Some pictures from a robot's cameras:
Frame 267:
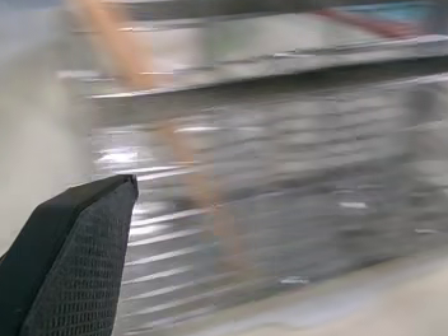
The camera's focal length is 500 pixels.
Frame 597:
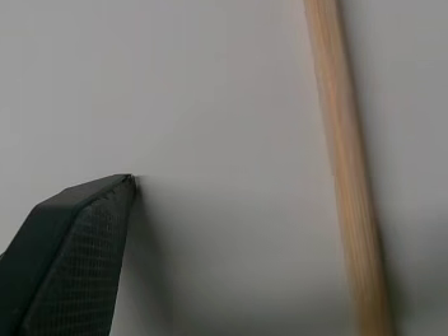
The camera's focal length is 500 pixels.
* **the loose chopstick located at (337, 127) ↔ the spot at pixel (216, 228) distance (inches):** 1.2
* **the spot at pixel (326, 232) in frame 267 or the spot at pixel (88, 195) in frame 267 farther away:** spot at pixel (326, 232) in frame 267
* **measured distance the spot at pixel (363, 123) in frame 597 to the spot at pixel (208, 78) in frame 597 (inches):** 1.3
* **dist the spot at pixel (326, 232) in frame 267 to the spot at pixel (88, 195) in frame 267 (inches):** 7.3
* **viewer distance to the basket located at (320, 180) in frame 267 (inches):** 9.1
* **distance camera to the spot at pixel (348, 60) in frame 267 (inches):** 6.9
